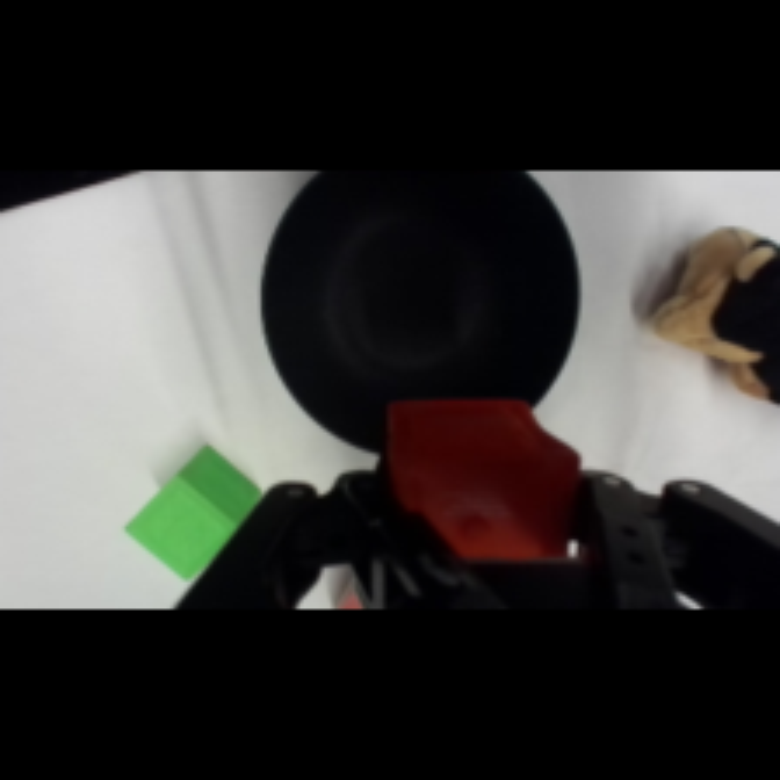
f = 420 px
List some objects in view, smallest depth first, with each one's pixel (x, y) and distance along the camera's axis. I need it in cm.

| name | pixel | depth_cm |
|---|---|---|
| brown plush toy | [726, 308] | 22.9 |
| green cube | [207, 503] | 27.1 |
| black bowl | [381, 287] | 28.4 |

